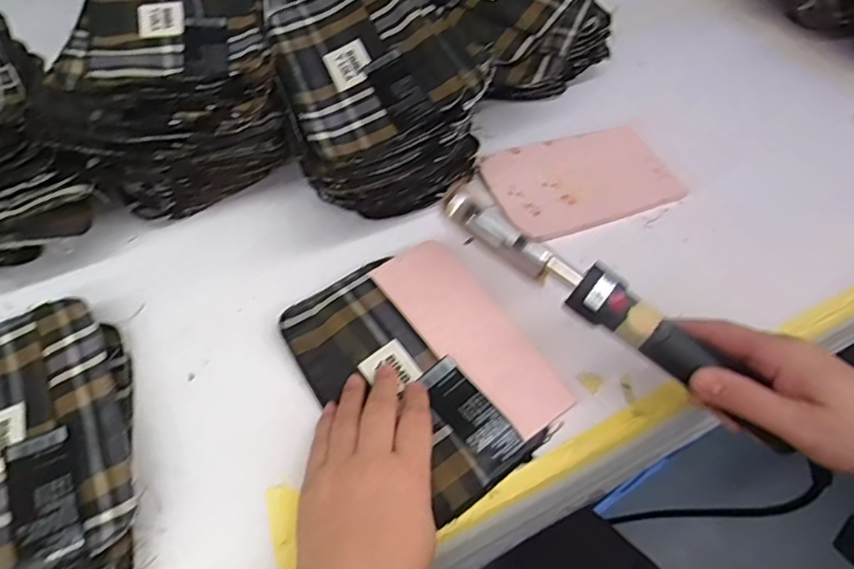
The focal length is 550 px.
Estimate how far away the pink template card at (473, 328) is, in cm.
42.8
